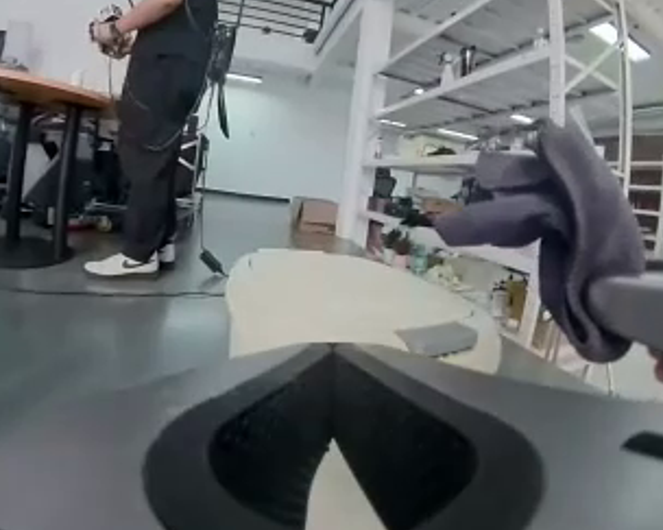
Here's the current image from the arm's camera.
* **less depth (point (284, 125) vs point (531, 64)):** Point (531, 64).
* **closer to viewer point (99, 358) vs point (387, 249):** Point (99, 358).
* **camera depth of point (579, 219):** 12.3 cm.
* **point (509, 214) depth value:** 15.3 cm.
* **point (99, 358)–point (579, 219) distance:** 97.0 cm.
